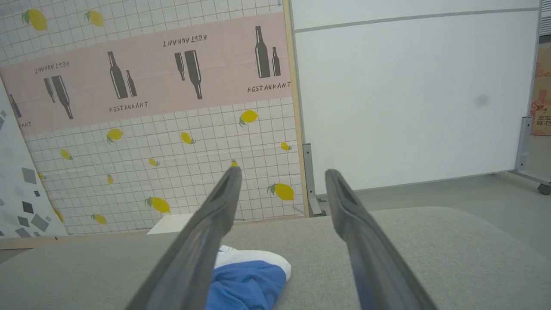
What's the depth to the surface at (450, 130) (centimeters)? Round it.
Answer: Approx. 102 cm.
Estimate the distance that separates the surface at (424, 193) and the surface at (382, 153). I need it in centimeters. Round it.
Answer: Approx. 34 cm.
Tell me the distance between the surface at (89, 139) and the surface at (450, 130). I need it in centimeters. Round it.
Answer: Approx. 168 cm.
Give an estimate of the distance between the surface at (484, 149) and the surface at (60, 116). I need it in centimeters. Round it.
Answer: Approx. 200 cm.
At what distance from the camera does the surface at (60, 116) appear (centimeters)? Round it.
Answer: Approx. 89 cm.
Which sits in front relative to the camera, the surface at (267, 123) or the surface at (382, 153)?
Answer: The surface at (267, 123).
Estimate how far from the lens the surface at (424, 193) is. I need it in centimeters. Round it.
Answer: Approx. 112 cm.
